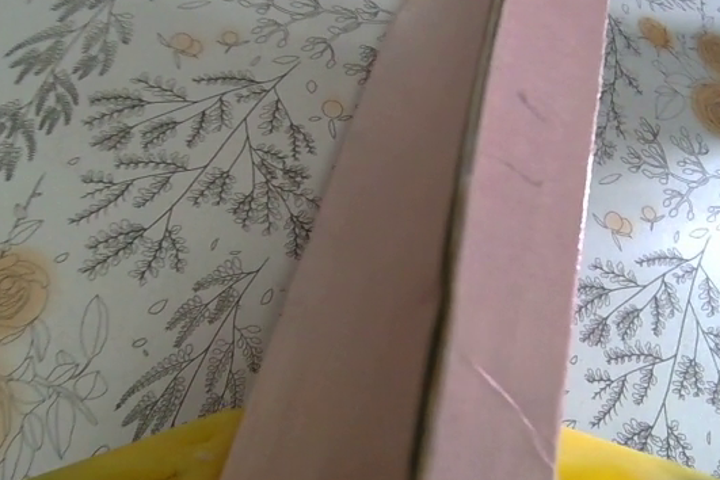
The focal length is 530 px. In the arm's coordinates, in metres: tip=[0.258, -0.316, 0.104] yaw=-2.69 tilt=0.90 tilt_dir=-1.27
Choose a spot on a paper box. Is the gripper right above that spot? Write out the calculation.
Paper box: pixel (465, 322)
Going straight down, the gripper lands at: (364, 434)
Offset right in the image ≈ 0.004 m
Offset up in the image ≈ 0.008 m
Image right, in the arm's axes = (cos(yaw), sin(yaw)) = (cos(-2.69), sin(-2.69)) = (-0.900, -0.436)
Image up, in the arm's axes = (-sin(yaw), cos(yaw)) = (0.436, -0.900)
Move = offset right * image right + offset up * image up = 0.004 * (-0.900, -0.436) + 0.008 * (0.436, -0.900) = (0.000, -0.009) m
Goal = tip + move = (0.258, -0.316) + (0.000, -0.009) = (0.258, -0.325) m
Distance to move = sqrt(0.000^2 + (-0.009)^2) = 0.009 m
Lined up (within 0.02 m)? 0.009 < 0.02, so yes
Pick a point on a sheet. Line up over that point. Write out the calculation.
Sheet: pixel (140, 84)
Going straight down, the gripper lands at: (364, 434)
Offset right in the image ≈ -0.074 m
Offset up in the image ≈ 0.138 m
Image right, in the arm's axes = (cos(yaw), sin(yaw)) = (cos(-2.69), sin(-2.69)) = (-0.900, -0.436)
Image up, in the arm's axes = (-sin(yaw), cos(yaw)) = (0.436, -0.900)
Move = offset right * image right + offset up * image up = -0.074 * (-0.900, -0.436) + 0.138 * (0.436, -0.900) = (0.127, -0.092) m
Goal = tip + move = (0.258, -0.316) + (0.127, -0.092) = (0.385, -0.408) m
Distance to move = sqrt(0.127^2 + (-0.092)^2) = 0.157 m
Lined up already (within 0.02 m)? 0.157 >= 0.02, so no
